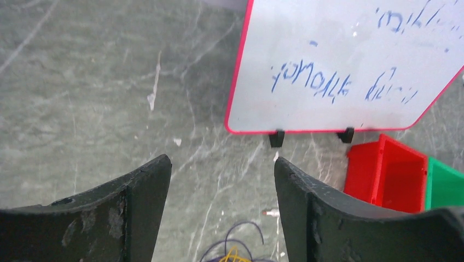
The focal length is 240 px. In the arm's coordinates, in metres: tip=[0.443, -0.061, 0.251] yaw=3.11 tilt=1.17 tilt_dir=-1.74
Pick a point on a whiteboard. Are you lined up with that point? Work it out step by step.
Whiteboard: pixel (350, 60)
Where the gripper would land if lowered straight down: (178, 179)
Error right in the image ≈ 0.220 m
Error up in the image ≈ 0.171 m
Image right, in the arm's axes = (cos(yaw), sin(yaw)) = (cos(3.11), sin(3.11)) = (-1.000, 0.032)
Image up, in the arm's axes = (-sin(yaw), cos(yaw)) = (-0.032, -1.000)
Move = error right × image right + error up × image up = 0.220 × (-1.000, 0.032) + 0.171 × (-0.032, -1.000) = (-0.225, -0.164) m
New position = tip + move = (0.443, -0.061) + (-0.225, -0.164) = (0.218, -0.225) m
Distance to move = √((-0.225)² + (-0.164)²) = 0.278 m
Lined up (within 0.02 m)? 0.278 ≥ 0.02, so no
